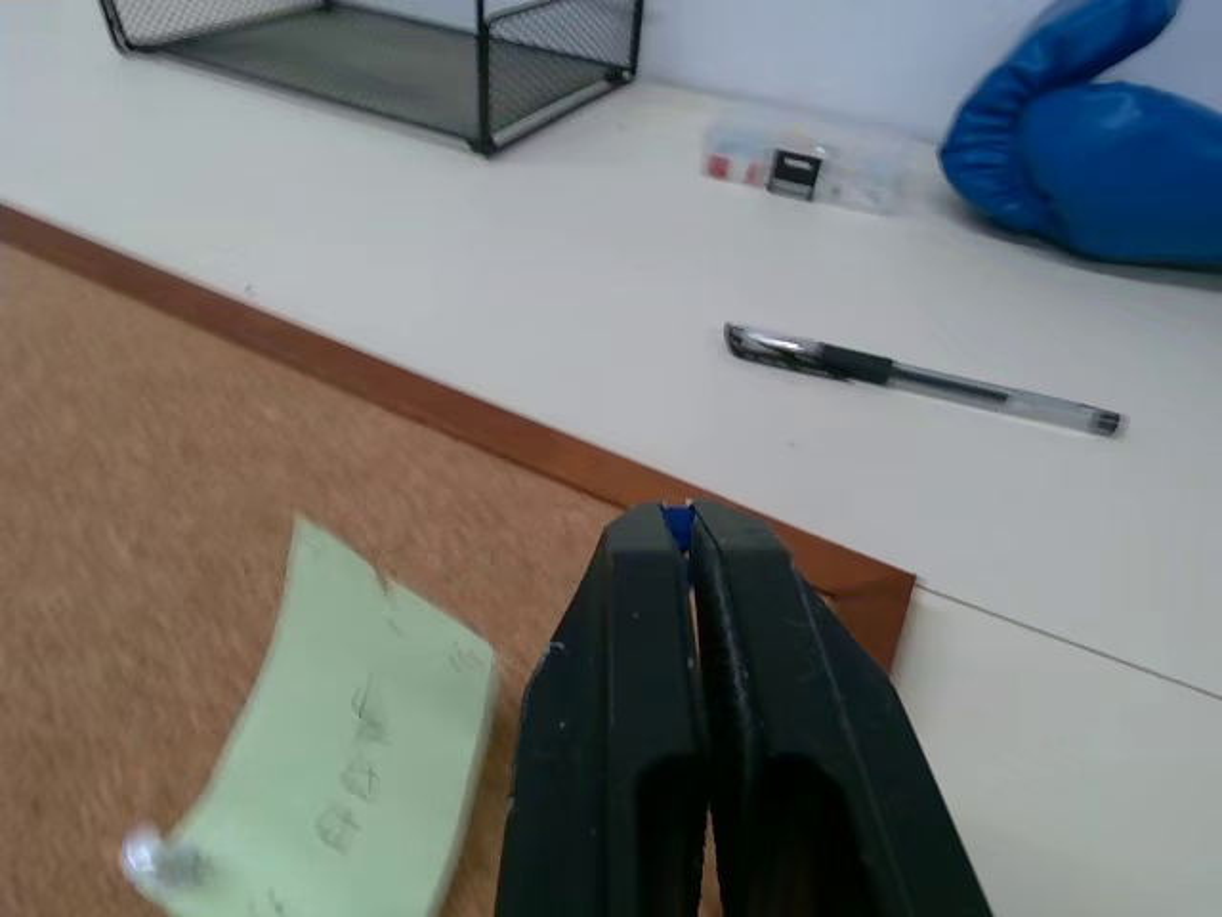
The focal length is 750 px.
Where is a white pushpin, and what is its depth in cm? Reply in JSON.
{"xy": [159, 868], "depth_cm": 13.0}
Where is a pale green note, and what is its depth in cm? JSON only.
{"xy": [329, 812], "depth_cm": 13.8}
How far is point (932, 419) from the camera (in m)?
0.26
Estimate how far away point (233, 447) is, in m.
0.21
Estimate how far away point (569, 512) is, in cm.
20.4
